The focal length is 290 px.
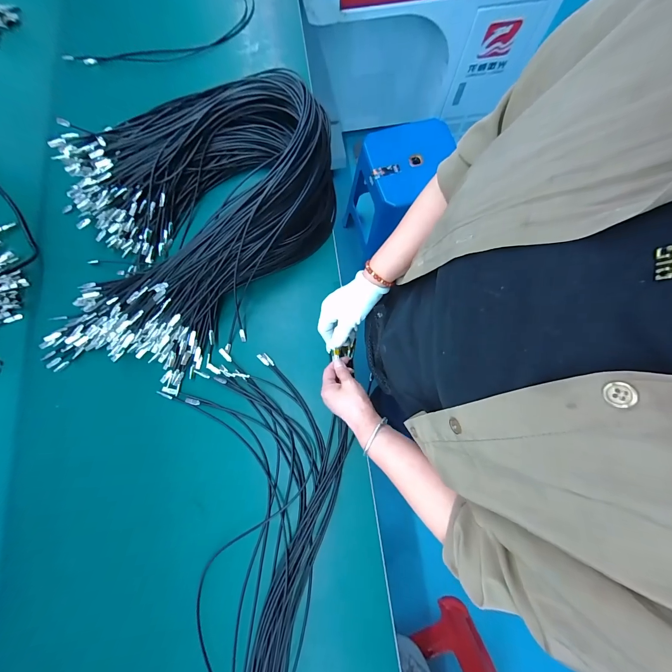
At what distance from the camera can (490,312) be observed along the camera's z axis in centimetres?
18.1

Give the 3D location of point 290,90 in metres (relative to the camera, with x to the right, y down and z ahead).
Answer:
(-0.082, -0.438, 0.526)

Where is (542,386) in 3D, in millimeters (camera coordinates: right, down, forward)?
(106, 26, 151)

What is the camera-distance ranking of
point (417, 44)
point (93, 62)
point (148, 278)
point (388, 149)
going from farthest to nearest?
point (417, 44) → point (388, 149) → point (93, 62) → point (148, 278)

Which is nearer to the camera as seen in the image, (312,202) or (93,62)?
(312,202)

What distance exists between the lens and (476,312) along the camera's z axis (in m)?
0.19

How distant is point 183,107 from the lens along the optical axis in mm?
558

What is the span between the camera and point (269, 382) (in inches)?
20.29

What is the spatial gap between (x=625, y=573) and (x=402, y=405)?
256 mm

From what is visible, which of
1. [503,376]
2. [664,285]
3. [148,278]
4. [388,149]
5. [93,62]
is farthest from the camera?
[388,149]

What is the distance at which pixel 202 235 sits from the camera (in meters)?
0.49

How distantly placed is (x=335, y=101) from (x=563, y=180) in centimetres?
146.4

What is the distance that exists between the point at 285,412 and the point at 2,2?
3.950 feet

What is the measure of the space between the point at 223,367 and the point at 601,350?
49.9 centimetres

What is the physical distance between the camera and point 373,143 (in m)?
0.95

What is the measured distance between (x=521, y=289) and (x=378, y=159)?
92.7cm

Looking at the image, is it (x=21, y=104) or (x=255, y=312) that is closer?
(x=255, y=312)

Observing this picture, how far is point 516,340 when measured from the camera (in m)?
0.17

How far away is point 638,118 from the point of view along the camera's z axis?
132 mm

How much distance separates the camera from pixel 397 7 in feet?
2.84

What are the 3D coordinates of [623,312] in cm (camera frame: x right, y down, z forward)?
(13.0, -1.0, 13.4)

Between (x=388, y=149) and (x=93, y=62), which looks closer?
(x=93, y=62)

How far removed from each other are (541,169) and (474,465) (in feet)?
0.62
